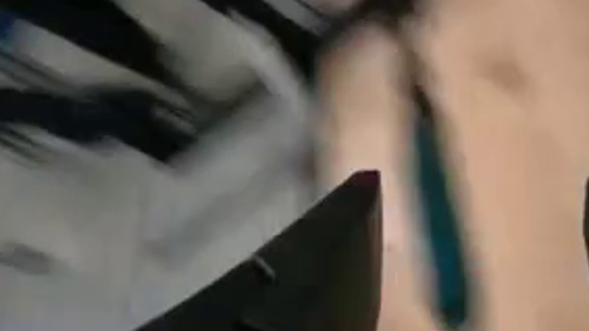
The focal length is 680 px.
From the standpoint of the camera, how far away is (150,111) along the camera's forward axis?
2.986ft

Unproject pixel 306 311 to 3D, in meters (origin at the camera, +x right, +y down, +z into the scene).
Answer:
(0.001, 0.013, 0.066)

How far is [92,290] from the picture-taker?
310.2 centimetres

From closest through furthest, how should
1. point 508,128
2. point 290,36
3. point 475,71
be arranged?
point 508,128 → point 475,71 → point 290,36

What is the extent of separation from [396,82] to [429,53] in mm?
46

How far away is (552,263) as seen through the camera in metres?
0.44

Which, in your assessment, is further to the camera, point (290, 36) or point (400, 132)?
point (290, 36)

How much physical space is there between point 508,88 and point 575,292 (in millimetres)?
194

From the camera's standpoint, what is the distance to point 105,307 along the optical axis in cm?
296.0

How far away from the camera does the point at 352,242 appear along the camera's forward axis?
8.1cm

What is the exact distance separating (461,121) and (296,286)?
0.53m

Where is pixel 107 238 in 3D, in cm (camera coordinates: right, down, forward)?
(-80.5, 31.0, 325.9)

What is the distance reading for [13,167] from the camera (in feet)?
14.12

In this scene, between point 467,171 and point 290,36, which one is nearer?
point 467,171

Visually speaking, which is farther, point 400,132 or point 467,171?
point 400,132

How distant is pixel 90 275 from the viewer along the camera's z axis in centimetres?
320.1

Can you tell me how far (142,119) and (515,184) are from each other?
54.9 cm

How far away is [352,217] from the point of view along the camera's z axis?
0.09 metres

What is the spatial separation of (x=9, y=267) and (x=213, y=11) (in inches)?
138.34

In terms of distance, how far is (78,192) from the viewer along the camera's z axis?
3.79 meters

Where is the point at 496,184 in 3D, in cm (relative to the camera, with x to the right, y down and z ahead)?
(15.6, 1.5, 51.1)

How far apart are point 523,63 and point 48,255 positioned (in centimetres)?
342.4

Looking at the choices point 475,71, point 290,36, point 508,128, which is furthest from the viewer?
point 290,36
